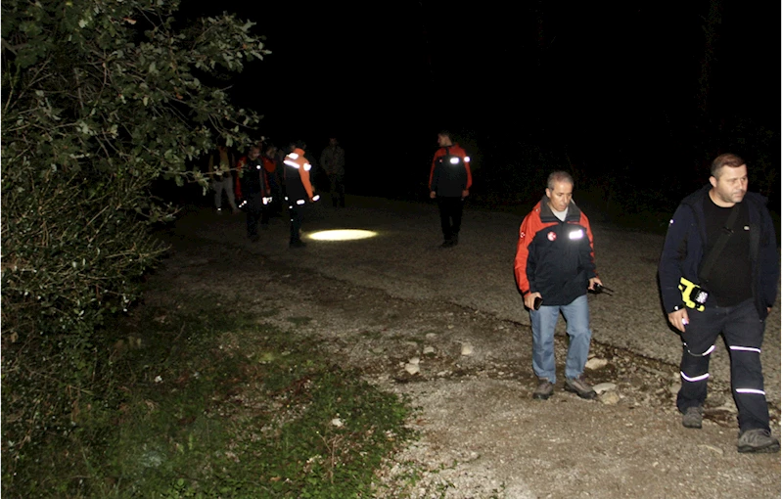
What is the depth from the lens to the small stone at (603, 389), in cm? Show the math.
Opposite edges: (594, 391), (615, 384)
True size across the line of sight ≈ 17.7 cm
Size in pixels = √((615 − 594)² + (391 − 384)²) = 22 px
Focal length ≈ 700 px
Distance from the camera = focal length × true size / size in pixels = 700 × 17.7 / 22 = 563.2 cm
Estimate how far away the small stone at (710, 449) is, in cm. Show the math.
Opposite edges: (698, 444), (724, 453)
True size across the line of sight ≈ 17.9 cm
Size in pixels = √((724 − 698)² + (453 − 444)²) = 28 px
Distance from the camera = focal length × true size / size in pixels = 700 × 17.9 / 28 = 447.5 cm
